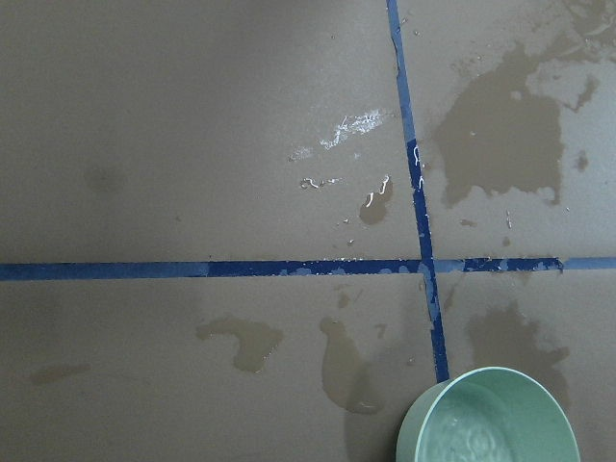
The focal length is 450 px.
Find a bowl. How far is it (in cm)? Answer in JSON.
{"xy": [493, 414], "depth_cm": 31.1}
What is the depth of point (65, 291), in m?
0.258
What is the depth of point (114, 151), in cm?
28.4
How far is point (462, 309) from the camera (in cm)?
33.1
